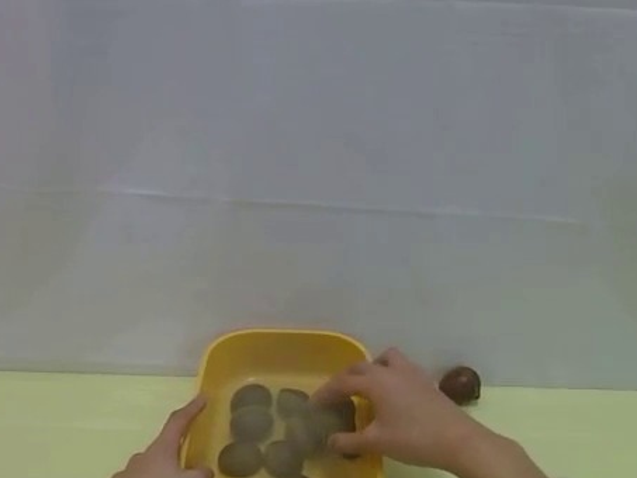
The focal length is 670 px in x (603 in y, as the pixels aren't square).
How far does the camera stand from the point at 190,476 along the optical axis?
1.582 feet

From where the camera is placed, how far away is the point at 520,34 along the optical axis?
1.793ft

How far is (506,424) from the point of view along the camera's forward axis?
0.638 metres

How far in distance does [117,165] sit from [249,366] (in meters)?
0.248

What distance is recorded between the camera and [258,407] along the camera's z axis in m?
0.617

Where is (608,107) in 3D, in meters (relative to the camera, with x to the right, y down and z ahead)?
(0.233, -0.116, 0.577)

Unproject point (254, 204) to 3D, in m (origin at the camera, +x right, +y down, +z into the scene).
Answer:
(-0.059, -0.034, 0.615)

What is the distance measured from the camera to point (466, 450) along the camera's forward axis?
1.499ft

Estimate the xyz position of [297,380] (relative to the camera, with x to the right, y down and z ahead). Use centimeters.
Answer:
(-2.1, 15.7, 66.0)

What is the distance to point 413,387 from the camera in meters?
0.494

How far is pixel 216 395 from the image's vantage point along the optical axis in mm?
635

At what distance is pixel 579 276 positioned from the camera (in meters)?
0.640

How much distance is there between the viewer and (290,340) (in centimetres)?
65.4
